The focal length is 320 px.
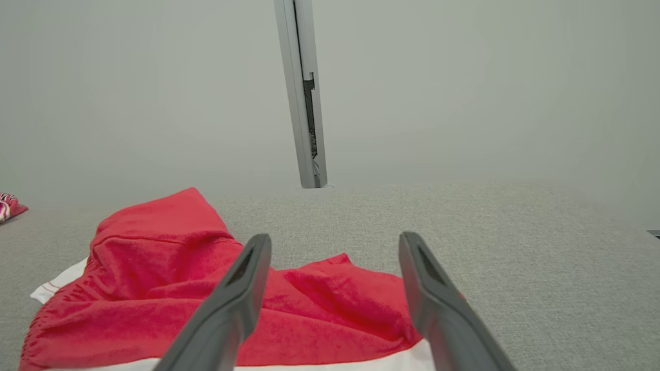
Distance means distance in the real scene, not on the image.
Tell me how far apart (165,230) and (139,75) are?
24.69 inches

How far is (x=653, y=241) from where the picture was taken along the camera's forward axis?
0.991ft

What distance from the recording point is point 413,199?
0.418 meters

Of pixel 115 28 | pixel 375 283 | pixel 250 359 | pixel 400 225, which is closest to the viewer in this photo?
pixel 250 359

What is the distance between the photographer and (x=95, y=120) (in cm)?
77.1

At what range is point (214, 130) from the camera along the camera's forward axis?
76.9 centimetres

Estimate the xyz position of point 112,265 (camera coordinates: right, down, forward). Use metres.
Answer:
(-0.158, 0.058, 0.224)

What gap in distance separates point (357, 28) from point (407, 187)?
15.89 inches

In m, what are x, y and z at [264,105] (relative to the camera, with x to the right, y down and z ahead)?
(-0.149, -0.182, 0.744)

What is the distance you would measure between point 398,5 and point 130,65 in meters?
0.592

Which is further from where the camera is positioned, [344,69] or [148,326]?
[344,69]

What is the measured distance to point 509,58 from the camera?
692 mm

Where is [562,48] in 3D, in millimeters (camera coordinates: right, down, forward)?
(488, -288, 677)

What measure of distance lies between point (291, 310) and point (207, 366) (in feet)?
0.511

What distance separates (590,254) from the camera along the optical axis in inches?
11.28

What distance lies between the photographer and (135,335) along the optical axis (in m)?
0.178

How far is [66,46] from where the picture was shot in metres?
0.712

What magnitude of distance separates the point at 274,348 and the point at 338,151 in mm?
631

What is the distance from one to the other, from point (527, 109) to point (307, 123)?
50.2cm

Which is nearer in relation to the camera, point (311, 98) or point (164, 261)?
point (164, 261)

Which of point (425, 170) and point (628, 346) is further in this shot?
point (425, 170)

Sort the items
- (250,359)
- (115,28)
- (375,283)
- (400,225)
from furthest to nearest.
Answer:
(115,28), (400,225), (375,283), (250,359)

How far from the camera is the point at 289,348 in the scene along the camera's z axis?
186 millimetres
